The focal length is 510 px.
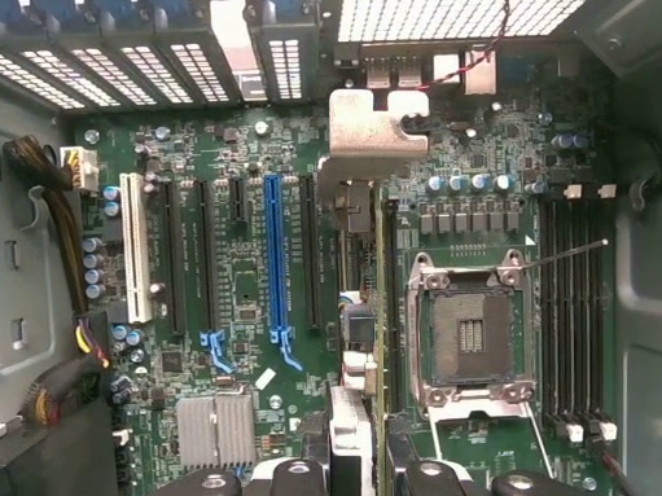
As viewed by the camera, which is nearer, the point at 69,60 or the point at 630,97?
the point at 69,60

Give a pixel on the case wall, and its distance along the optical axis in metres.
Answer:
[469,12], 0.242 metres

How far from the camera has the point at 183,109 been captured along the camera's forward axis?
304 mm

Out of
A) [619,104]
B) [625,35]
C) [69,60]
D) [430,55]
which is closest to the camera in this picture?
[69,60]

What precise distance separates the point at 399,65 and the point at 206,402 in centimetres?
22.5

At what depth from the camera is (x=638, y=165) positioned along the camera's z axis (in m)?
0.295

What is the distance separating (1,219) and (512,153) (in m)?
0.278

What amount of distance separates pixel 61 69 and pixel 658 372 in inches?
13.36

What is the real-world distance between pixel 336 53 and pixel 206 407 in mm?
213

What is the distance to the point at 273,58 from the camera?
0.231m

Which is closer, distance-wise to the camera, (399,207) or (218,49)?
(218,49)

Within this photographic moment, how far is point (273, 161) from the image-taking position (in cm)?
30.6

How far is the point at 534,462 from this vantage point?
31.2 cm

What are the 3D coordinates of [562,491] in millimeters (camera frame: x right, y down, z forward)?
(44, 46, 95)

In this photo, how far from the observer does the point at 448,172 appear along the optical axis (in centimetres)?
31.0

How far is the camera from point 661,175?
0.274 m

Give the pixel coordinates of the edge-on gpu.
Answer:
(353, 426)

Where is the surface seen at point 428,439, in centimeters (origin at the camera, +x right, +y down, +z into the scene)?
(6.0, 11.8, 30.7)

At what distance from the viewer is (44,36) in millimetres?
195
